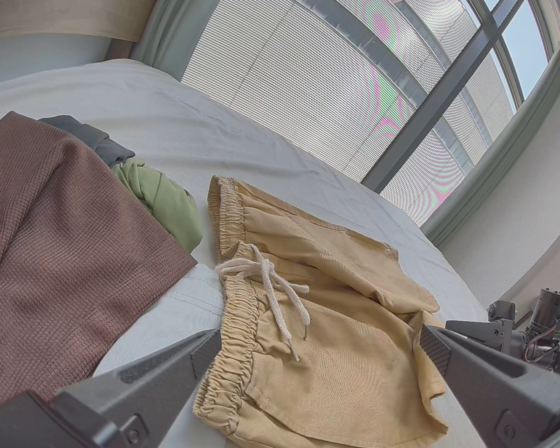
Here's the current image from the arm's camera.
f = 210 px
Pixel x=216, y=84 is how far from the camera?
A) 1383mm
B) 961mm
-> B
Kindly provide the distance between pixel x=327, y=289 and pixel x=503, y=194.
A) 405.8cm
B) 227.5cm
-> B
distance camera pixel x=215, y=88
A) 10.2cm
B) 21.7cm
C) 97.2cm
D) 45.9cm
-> C
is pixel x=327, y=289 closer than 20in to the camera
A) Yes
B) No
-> A
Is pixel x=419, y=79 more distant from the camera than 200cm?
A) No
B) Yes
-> A
